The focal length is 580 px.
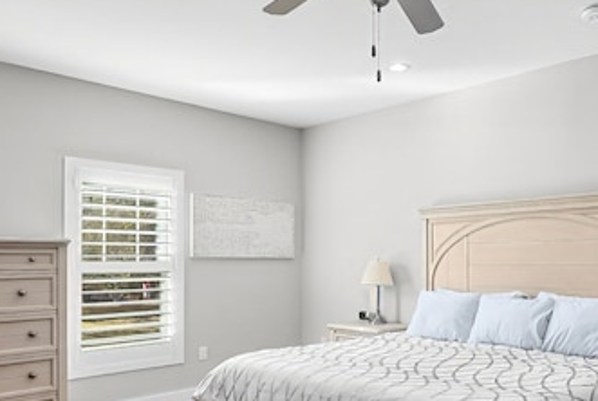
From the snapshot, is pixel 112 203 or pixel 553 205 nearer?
pixel 553 205

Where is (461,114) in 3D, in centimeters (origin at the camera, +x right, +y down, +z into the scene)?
(135, -70, 473)

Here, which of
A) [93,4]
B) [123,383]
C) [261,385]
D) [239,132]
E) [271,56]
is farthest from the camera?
[239,132]

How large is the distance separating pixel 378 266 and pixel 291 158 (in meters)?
1.71

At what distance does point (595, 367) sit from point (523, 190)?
1754 mm

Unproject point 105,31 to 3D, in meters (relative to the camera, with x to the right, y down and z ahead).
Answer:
(-1.14, -1.01, 3.93)

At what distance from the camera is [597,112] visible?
3799 millimetres

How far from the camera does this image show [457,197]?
4688 millimetres

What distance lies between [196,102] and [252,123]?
0.67 metres

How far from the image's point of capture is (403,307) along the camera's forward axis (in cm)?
507

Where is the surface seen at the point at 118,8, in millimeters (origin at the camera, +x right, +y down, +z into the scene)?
(-961, -1044, 3561)

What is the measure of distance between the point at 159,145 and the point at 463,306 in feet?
9.65

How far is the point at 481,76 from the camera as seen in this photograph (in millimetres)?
4416

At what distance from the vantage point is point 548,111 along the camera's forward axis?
4093mm

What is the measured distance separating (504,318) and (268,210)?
2.96 meters

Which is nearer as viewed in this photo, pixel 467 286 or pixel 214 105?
pixel 467 286

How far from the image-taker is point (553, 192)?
13.1 feet

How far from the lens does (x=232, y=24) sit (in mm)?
3703

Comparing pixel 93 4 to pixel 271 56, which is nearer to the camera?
pixel 93 4

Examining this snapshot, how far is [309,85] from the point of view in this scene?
4.82m

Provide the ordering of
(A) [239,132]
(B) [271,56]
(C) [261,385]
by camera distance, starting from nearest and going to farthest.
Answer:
(C) [261,385] → (B) [271,56] → (A) [239,132]

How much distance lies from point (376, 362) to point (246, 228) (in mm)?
2896

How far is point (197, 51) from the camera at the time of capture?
419 centimetres
